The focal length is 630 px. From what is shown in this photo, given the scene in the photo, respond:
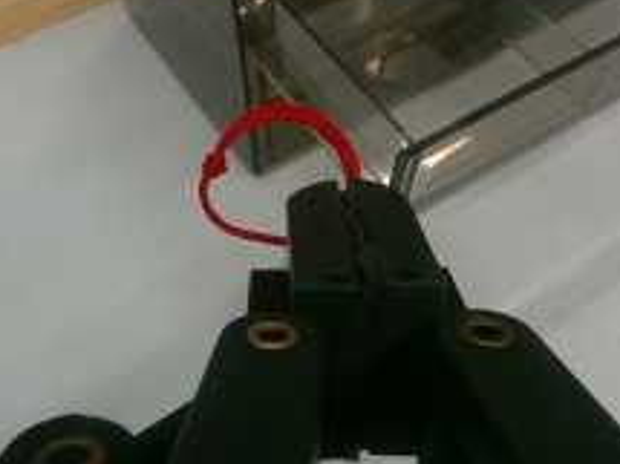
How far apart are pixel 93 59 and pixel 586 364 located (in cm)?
26.1

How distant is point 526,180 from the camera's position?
26.8cm

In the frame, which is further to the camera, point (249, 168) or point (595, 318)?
point (249, 168)

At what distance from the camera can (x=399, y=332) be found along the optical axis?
83 millimetres

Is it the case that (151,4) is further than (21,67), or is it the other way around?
(21,67)

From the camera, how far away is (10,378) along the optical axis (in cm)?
22.2

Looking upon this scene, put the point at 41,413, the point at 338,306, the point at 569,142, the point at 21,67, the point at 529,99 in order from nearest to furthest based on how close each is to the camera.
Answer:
the point at 338,306
the point at 529,99
the point at 41,413
the point at 569,142
the point at 21,67

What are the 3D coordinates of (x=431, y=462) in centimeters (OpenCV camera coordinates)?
(1.5, 2.9, 8.0)

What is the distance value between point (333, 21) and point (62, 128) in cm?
13.9

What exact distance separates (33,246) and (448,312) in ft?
0.702

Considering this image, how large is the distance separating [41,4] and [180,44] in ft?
0.507

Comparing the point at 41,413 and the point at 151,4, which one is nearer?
the point at 41,413

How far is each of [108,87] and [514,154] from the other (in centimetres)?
19.2

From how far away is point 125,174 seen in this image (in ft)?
0.889

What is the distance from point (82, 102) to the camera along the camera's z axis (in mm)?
294

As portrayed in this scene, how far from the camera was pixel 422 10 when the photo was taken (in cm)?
25.3

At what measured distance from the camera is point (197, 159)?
0.275 meters

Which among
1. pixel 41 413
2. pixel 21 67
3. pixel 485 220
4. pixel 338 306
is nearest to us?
pixel 338 306

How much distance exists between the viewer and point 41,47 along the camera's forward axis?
1.032 ft

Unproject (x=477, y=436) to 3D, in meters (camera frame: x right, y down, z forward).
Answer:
(0.017, 0.021, 0.065)

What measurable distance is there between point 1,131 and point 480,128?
22.4cm

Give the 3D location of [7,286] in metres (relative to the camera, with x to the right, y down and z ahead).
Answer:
(-0.119, 0.022, 0.241)

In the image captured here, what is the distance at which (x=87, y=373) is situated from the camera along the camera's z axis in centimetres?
22.3
